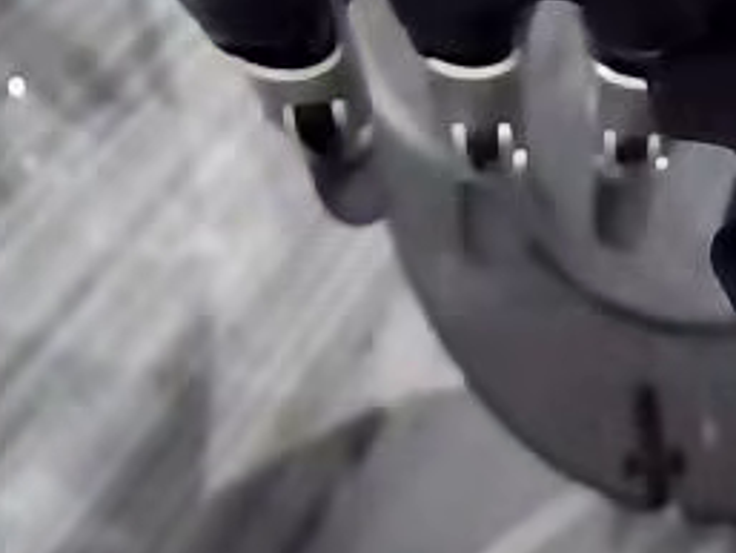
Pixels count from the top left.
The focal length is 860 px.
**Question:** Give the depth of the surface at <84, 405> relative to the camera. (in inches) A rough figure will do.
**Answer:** approx. 24 in

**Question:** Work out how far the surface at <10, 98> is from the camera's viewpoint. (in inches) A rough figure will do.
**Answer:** approx. 25 in

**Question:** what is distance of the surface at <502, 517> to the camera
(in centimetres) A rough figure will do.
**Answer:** approx. 42 cm

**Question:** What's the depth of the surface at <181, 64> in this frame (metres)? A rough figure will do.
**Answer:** approx. 0.67 m

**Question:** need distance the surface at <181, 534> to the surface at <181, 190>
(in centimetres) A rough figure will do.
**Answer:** approx. 24 cm

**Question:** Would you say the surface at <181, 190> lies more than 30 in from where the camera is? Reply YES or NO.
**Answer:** NO

